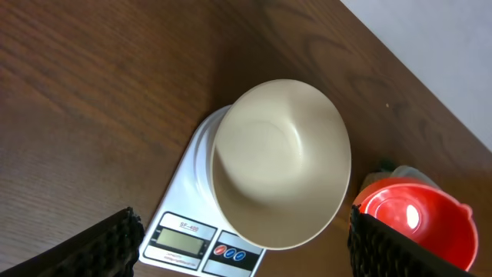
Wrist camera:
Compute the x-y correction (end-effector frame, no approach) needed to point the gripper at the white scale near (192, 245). Left by 6.4 cm, down by 16.7 cm.
